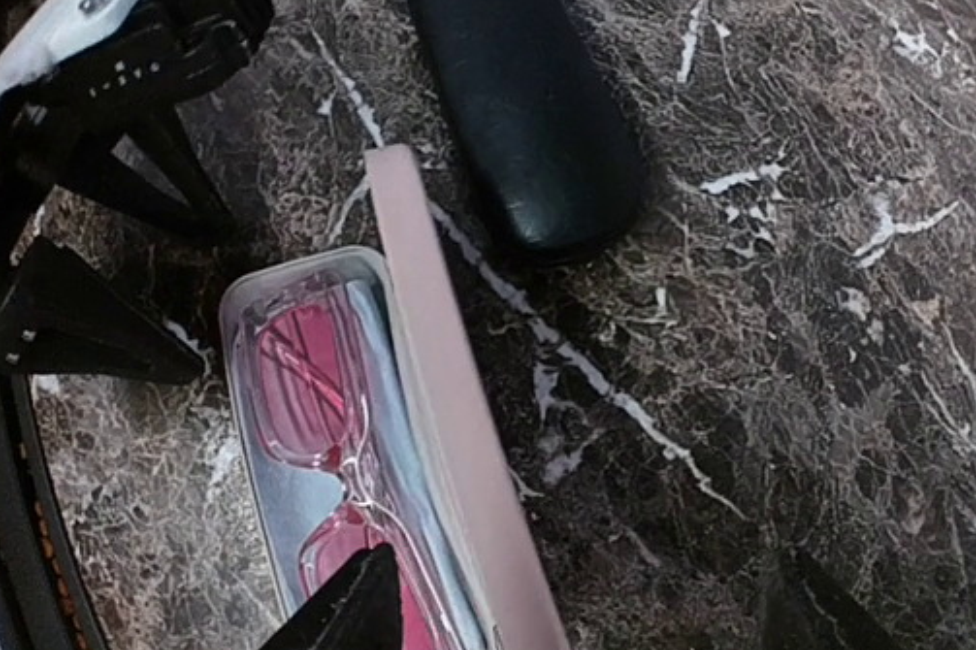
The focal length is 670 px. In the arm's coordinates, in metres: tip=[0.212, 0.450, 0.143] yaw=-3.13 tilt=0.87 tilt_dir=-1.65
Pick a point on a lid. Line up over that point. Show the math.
Lid: pixel (451, 420)
Where the gripper would land: (544, 551)
Offset right in the picture ~ -0.026 m
Offset up in the picture ~ 0.032 m
Picture right, in the arm's axes = (cos(yaw), sin(yaw)) = (cos(-3.13), sin(-3.13)) = (-1.000, -0.012)
Picture up, in the arm's axes = (-sin(yaw), cos(yaw)) = (0.012, -1.000)
Move = offset right * picture right + offset up * picture up = -0.026 * (-1.000, -0.012) + 0.032 * (0.012, -1.000) = (0.026, -0.032) m
New position = tip + move = (0.212, 0.450) + (0.026, -0.032) = (0.238, 0.418) m
Distance to move = sqrt(0.026**2 + (-0.032)**2) = 0.041 m
Already lined up (within 0.02 m)? 0.041 >= 0.02, so no
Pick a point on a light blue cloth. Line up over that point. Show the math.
Light blue cloth: pixel (392, 400)
Where the gripper would land: (544, 551)
Offset right in the picture ~ -0.052 m
Offset up in the picture ~ 0.049 m
Picture right, in the arm's axes = (cos(yaw), sin(yaw)) = (cos(-3.13), sin(-3.13)) = (-1.000, -0.012)
Picture up, in the arm's axes = (-sin(yaw), cos(yaw)) = (0.012, -1.000)
Move = offset right * picture right + offset up * picture up = -0.052 * (-1.000, -0.012) + 0.049 * (0.012, -1.000) = (0.053, -0.048) m
New position = tip + move = (0.212, 0.450) + (0.053, -0.048) = (0.265, 0.402) m
Distance to move = sqrt(0.053**2 + (-0.048)**2) = 0.072 m
Already lined up (within 0.02 m)? 0.072 >= 0.02, so no
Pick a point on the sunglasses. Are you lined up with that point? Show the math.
Sunglasses: pixel (305, 381)
Where the gripper would land: (544, 551)
Offset right in the picture ~ -0.084 m
Offset up in the picture ~ 0.054 m
Picture right, in the arm's axes = (cos(yaw), sin(yaw)) = (cos(-3.13), sin(-3.13)) = (-1.000, -0.012)
Picture up, in the arm's axes = (-sin(yaw), cos(yaw)) = (0.012, -1.000)
Move = offset right * picture right + offset up * picture up = -0.084 * (-1.000, -0.012) + 0.054 * (0.012, -1.000) = (0.085, -0.053) m
New position = tip + move = (0.212, 0.450) + (0.085, -0.053) = (0.297, 0.397) m
Distance to move = sqrt(0.085**2 + (-0.053)**2) = 0.100 m
Lined up (within 0.02 m)? 0.100 >= 0.02, so no
